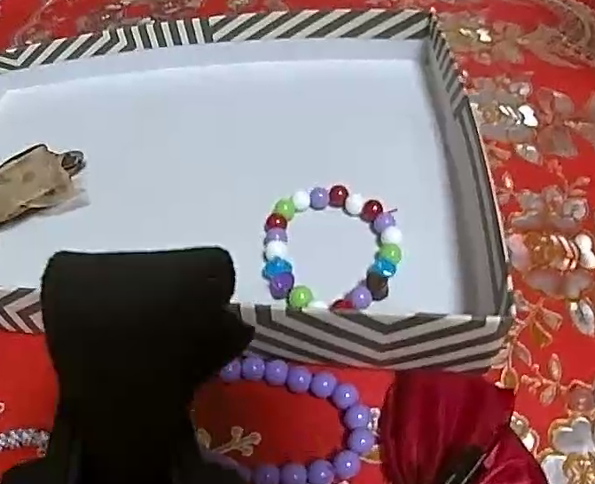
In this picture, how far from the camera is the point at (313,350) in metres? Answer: 0.191 meters.
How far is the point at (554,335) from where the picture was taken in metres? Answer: 0.205 meters.
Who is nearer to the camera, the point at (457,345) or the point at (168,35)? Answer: The point at (457,345).
